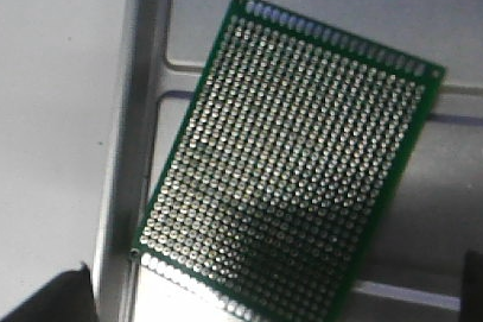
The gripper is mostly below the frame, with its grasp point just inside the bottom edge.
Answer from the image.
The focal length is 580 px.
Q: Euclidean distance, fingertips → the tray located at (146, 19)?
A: Approximately 94 mm
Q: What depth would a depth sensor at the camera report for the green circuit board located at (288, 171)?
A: Approximately 157 mm
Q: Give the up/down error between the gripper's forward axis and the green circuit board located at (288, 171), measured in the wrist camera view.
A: 10 mm up
